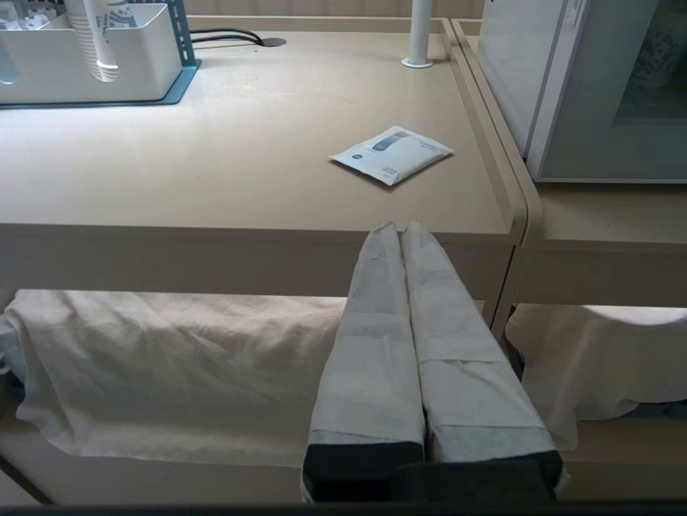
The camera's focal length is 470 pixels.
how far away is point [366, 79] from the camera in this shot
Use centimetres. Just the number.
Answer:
79.7
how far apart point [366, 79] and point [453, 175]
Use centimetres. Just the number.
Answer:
32.8
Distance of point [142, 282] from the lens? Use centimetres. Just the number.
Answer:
54.1
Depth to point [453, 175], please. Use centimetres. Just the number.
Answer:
55.5
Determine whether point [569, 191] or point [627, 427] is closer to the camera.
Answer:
point [569, 191]
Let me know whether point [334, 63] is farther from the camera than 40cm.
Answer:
yep
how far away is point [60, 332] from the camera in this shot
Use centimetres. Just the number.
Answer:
82.2
